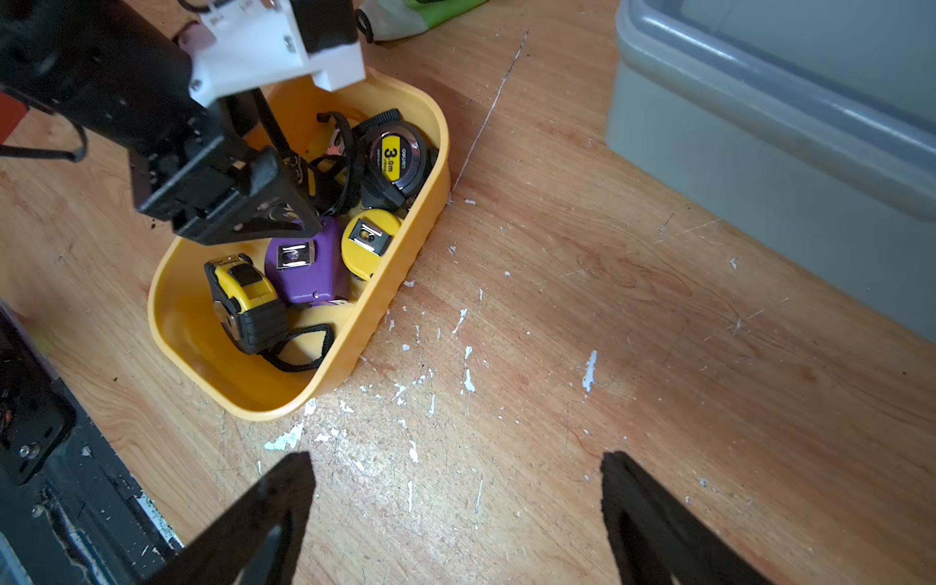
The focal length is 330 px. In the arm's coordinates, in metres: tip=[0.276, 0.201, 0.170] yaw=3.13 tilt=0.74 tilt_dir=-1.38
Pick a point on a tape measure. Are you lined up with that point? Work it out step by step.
Tape measure: at (372, 230)
Where the gripper would land if lowered straight down: (496, 415)
Error right in the picture ≈ -0.095 m
Error up in the picture ≈ 0.131 m
Picture right, in the arm's axes = (cos(yaw), sin(yaw)) = (cos(3.13), sin(3.13)) = (-1.000, 0.012)
Picture up, in the arm's axes = (-sin(yaw), cos(yaw)) = (-0.012, -1.000)
Move = error right * picture right + error up * picture up = -0.095 * (-1.000, 0.012) + 0.131 * (-0.012, -1.000) = (0.093, -0.132) m
Target = tip + move = (0.276, 0.201) + (0.093, -0.132) = (0.369, 0.069) m
Distance to move = sqrt(0.093^2 + (-0.132)^2) = 0.161 m
Lined up (within 0.02 m)? 0.161 >= 0.02, so no
